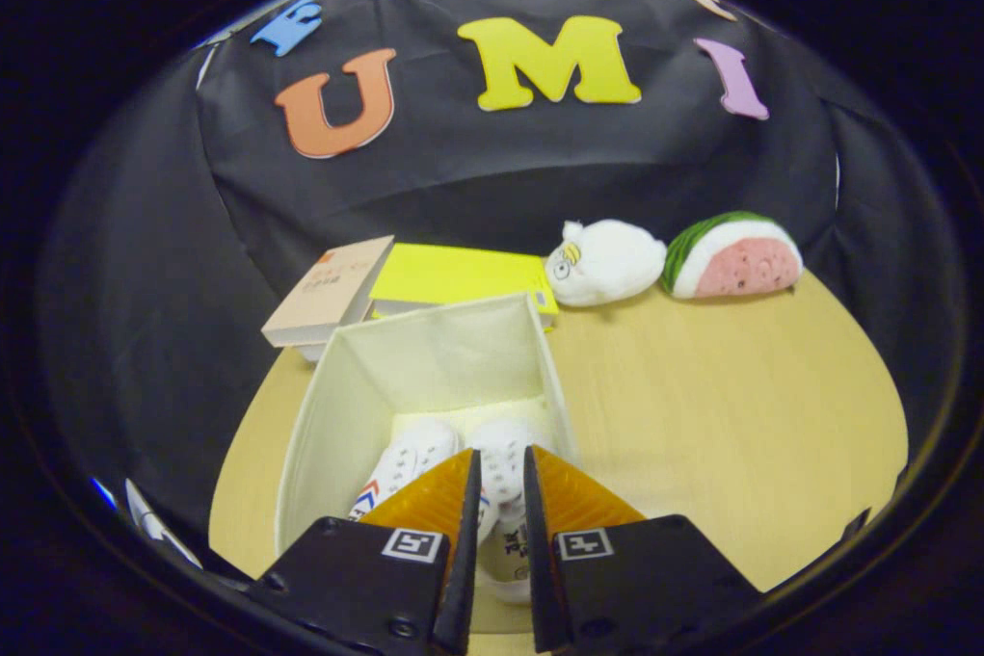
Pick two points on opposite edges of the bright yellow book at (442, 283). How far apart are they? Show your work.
Real size ≈ 26.4 cm
Edge pixels: (377, 279), (550, 290)
Size in pixels = √((550 - 377)² + (290 - 279)²) = 173 px
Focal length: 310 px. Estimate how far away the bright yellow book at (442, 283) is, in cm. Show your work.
Distance = focal length × real size / size in pixels = 310 × 26.4 / 173 = 47.3 cm
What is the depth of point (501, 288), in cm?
45.5
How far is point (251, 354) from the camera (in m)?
0.663
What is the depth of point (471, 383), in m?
0.335
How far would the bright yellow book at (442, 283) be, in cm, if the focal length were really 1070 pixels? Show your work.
Distance = focal length × real size / size in pixels = 1070 × 26.4 / 173 = 163.3 cm
